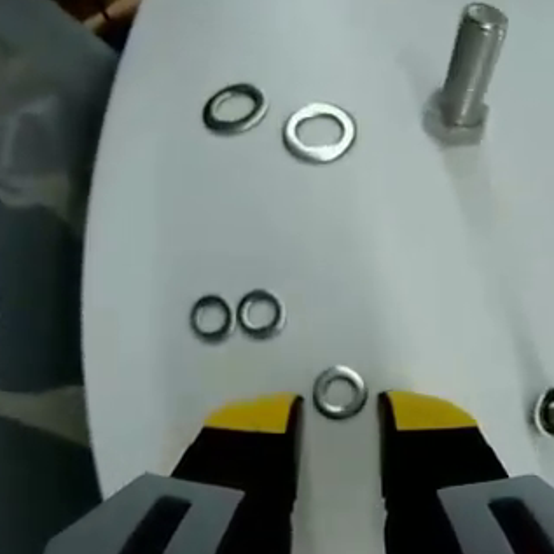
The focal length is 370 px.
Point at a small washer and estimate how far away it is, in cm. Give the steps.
Pixel: (315, 110)
Edge pixels: (283, 133), (355, 133)
Size in pixels = 355 − 283 = 72 px
Real size ≈ 3.4 cm
Distance = focal length × real size / size in pixels = 370 × 3.4 / 72 = 17.5 cm
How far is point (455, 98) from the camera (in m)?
0.150
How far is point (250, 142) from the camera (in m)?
0.174
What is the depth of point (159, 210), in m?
0.161
